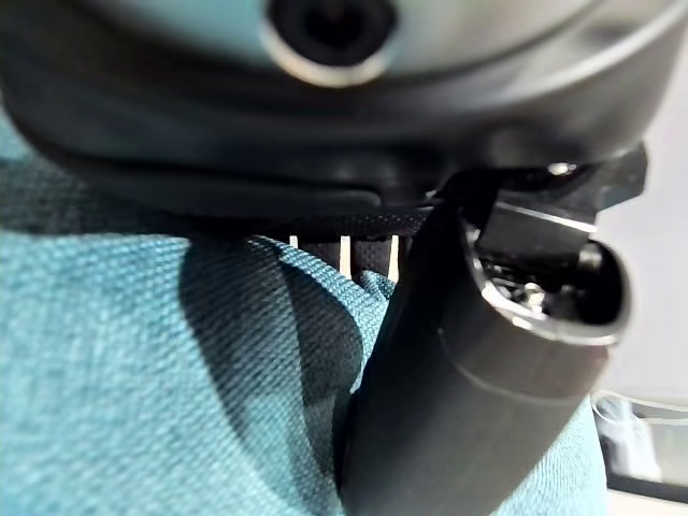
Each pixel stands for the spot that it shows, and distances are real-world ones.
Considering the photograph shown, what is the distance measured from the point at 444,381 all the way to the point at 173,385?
53 mm

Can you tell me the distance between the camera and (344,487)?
79mm

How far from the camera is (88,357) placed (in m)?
0.06

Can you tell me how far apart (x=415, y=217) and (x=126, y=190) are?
61mm

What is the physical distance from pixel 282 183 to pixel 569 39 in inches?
1.88

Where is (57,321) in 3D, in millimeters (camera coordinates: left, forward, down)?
(58, 63, 10)

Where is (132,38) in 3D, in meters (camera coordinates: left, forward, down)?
(0.028, 0.041, -0.029)

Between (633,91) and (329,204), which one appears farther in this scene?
(329,204)

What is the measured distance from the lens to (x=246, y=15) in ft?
0.13

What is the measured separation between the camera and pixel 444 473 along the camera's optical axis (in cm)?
6.8

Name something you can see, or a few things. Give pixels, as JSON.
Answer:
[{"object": "cloth", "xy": [129, 398]}]

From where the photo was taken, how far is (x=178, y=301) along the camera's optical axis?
0.07 m

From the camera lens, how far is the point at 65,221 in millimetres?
63

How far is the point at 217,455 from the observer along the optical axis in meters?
0.06

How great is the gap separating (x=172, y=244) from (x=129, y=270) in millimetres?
10

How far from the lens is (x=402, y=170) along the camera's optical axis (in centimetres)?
5.8

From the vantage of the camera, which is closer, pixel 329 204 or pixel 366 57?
pixel 366 57
